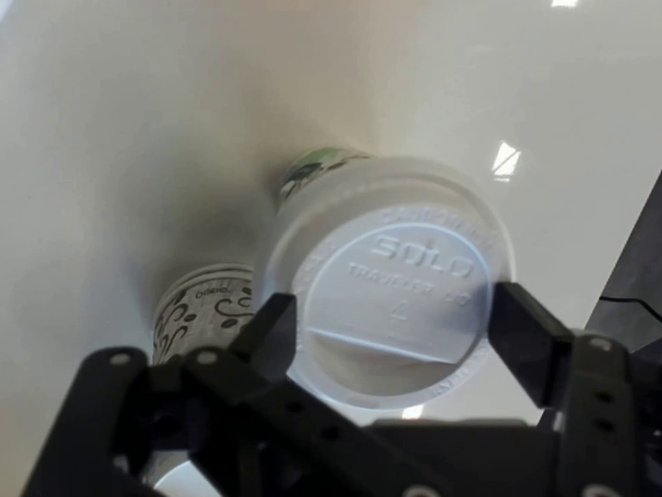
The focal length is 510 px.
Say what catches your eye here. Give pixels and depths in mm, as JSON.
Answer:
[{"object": "small round white plastic lid", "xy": [399, 290], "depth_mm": 161}]

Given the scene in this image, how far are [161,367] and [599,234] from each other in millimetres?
282

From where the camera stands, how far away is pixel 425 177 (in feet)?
0.514

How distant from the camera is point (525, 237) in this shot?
0.305 m

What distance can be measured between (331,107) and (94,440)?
0.204 meters

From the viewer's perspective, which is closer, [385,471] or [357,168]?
[385,471]

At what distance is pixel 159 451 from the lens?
11.2 cm

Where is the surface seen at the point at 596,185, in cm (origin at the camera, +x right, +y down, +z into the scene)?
(14.9, -3.6, 30.0)

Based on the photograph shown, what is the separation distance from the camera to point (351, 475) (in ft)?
0.239

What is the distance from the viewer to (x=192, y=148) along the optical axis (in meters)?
0.251

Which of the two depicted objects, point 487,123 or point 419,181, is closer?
point 419,181

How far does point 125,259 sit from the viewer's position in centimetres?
26.8

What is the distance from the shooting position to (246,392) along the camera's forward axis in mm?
96

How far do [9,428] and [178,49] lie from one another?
250mm

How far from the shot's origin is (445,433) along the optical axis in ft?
0.310

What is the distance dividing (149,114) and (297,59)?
0.077 meters

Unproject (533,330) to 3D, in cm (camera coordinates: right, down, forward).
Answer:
(5.9, 2.4, 15.3)

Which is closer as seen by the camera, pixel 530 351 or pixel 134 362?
pixel 134 362
